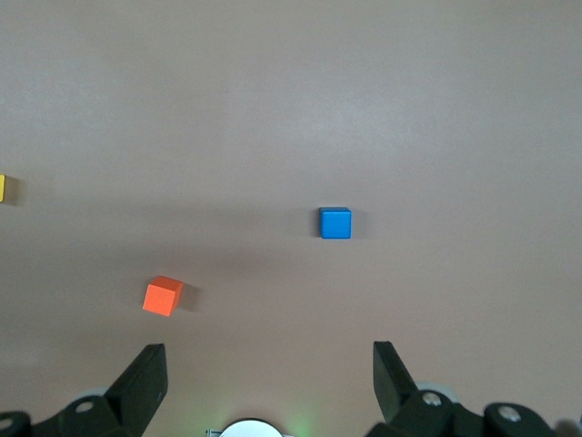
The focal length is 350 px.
With the gripper as reference, the blue block at (x=334, y=220) sits to the right.
The fingertips would come level with the blue block at (x=334, y=220) after a forward move of 439 mm.
